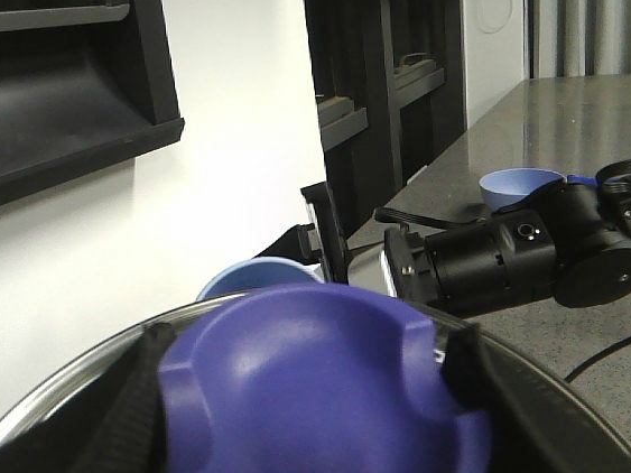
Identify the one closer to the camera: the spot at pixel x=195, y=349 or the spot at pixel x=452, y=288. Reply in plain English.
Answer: Going with the spot at pixel x=195, y=349.
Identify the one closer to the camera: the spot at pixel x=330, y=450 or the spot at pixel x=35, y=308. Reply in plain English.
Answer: Going with the spot at pixel x=330, y=450.
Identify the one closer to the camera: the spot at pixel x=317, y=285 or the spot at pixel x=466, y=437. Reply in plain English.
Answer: Going with the spot at pixel x=466, y=437.
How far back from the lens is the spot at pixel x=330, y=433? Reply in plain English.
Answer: 8.8 cm, roughly.
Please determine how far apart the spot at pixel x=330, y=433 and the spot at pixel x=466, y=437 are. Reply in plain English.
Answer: 2.1 cm or so.
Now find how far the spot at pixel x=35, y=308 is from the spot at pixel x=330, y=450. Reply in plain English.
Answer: The distance is about 47.5 cm.
